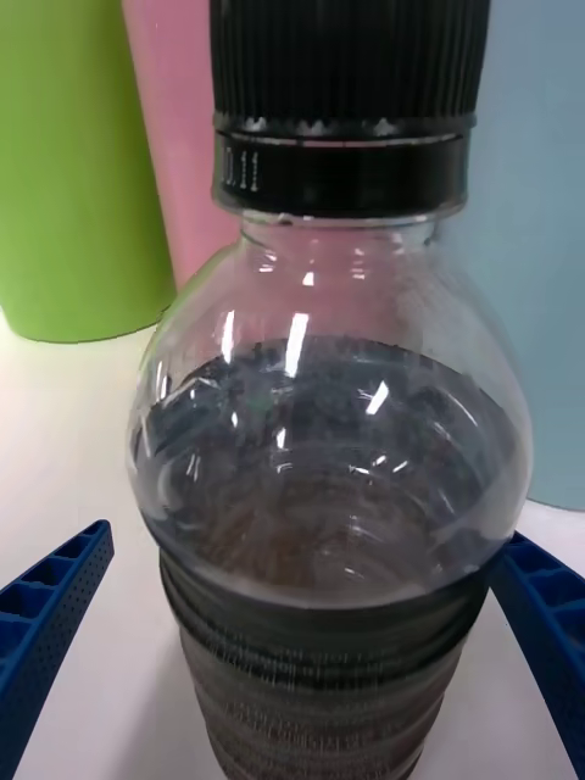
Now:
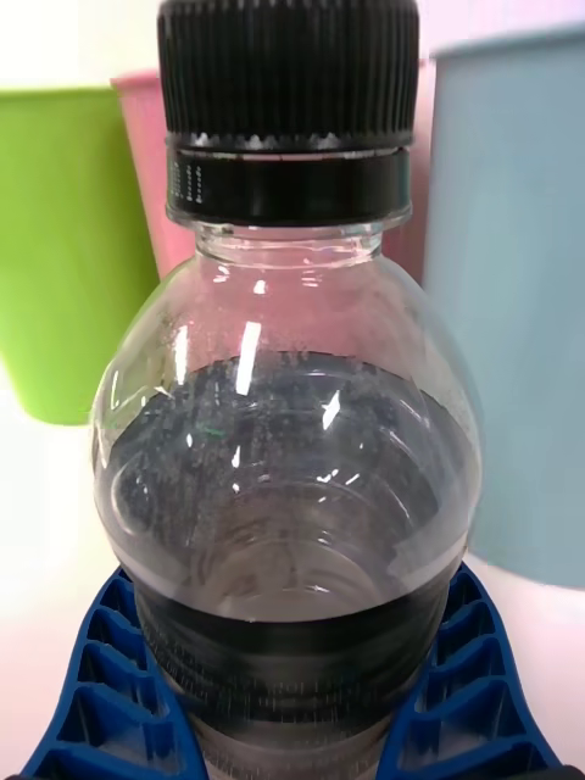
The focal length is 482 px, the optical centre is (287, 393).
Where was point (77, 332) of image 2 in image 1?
[69, 245]
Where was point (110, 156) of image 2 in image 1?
[105, 44]
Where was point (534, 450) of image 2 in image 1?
[555, 366]
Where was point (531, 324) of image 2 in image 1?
[567, 221]
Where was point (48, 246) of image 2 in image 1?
[37, 145]
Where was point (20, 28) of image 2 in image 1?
out of view
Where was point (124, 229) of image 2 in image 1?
[121, 133]
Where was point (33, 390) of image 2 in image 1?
[23, 309]
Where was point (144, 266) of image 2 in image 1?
[142, 177]
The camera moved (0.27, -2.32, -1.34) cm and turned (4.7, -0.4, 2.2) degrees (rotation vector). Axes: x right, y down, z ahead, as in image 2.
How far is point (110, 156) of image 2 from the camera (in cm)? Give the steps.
Match in image 1: (105, 44)
Lens distortion: too large to triangulate
Depth by eye ≈ 29.7 cm
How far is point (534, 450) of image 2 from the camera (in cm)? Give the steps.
Match in image 1: (555, 366)
Lens distortion: small
With the camera's turn undone = (555, 366) rotated by (-4.7, 0.4, -2.2) degrees = (558, 395)
Disparity in y = 395 − 450 = -55 px
Pixels from centre = 395 − 393 = 2 px
Depth = (focal length × move down − pixels from centre × move ahead) ÷ disparity = (482 × (-2.32) − 2 × (-1.34)) ÷ (-55) = (-1118.24 − (-2.68)) ÷ (-55) = -1115.56 ÷ (-55) = 20.3 cm
